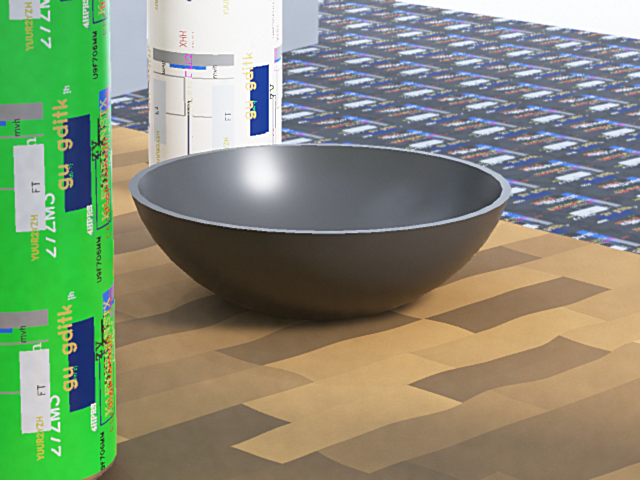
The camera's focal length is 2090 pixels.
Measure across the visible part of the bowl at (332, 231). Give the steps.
Physical size: about 11.0 cm
Edges: (149, 231), (492, 231)
Size in the image = 492 - 149 = 343 px
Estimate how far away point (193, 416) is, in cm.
58.9
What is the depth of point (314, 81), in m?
5.341
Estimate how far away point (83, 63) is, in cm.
50.4
